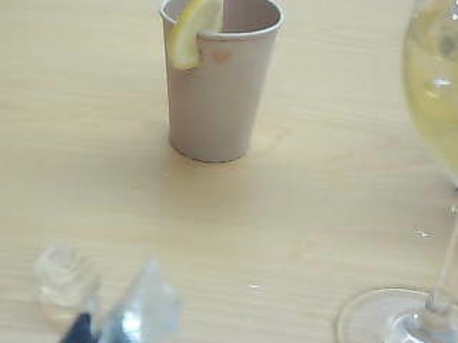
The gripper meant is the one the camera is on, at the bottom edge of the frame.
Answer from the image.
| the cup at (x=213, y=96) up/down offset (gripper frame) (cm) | down: 11.4 |
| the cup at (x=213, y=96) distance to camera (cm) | 38.1 |
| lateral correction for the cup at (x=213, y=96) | right |
